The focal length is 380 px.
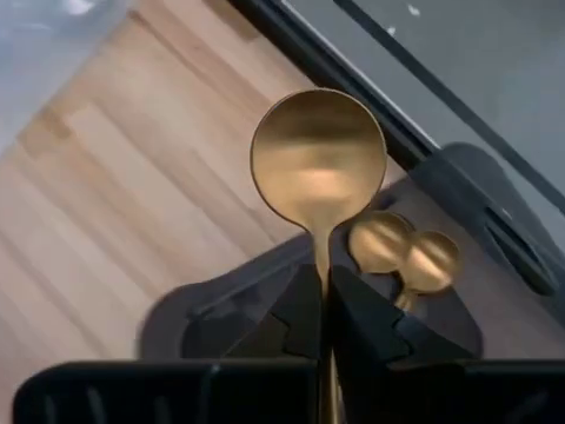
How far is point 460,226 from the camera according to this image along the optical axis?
0.278 metres

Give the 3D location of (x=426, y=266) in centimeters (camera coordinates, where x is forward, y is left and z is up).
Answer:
(25.1, -9.6, -3.6)

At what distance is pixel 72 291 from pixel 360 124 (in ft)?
0.622

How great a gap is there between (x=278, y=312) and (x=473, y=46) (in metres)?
1.627

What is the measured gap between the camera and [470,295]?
26.4 cm

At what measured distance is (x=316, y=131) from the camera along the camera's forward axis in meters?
0.119

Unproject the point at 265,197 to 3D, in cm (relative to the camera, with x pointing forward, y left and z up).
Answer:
(11.9, 0.5, 0.5)

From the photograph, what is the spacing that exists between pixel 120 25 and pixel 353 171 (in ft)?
0.809

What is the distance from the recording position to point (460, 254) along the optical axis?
27.1cm

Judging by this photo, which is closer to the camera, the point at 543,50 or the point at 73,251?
the point at 73,251

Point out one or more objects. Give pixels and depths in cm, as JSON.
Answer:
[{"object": "gold spoon", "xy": [318, 159], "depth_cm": 11.9}, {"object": "dark grey box", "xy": [484, 252], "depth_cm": 27.7}]

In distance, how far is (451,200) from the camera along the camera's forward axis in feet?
0.918

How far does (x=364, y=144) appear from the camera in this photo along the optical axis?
4.68 inches

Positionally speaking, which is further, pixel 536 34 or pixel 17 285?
pixel 536 34

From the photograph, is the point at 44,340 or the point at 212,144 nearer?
the point at 44,340

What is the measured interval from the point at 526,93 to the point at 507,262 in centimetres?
141.3

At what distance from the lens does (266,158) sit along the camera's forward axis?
0.120 meters

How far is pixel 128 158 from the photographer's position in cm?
25.0
